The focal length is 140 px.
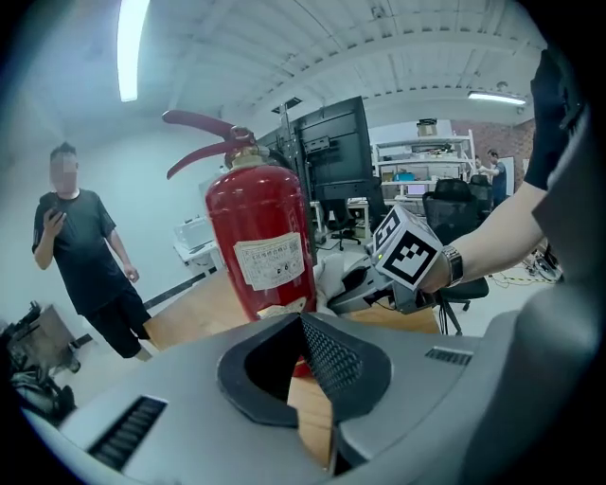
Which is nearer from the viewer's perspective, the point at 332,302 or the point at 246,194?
the point at 246,194

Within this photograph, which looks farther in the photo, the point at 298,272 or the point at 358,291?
the point at 358,291

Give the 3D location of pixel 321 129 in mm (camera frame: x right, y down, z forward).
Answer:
(167, -776, 877)

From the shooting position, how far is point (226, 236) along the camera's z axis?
0.140 metres

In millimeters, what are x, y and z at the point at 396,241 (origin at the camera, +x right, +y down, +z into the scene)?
(110, 4, 142)

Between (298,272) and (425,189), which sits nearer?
(298,272)

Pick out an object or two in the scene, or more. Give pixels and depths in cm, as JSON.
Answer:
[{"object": "extinguisher", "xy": [260, 242], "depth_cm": 14.0}]

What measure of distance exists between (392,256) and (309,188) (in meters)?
0.976

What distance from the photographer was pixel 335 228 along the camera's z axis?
7.657 feet

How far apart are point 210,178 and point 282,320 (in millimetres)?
2107

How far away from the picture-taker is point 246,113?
2.160 m

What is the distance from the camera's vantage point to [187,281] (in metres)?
1.905

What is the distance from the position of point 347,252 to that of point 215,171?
8.315 ft

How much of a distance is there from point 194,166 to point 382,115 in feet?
12.127

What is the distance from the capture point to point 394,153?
251.7 cm

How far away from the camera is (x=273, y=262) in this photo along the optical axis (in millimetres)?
149

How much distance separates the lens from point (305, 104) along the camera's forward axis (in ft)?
7.427

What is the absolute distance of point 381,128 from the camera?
7.935 ft
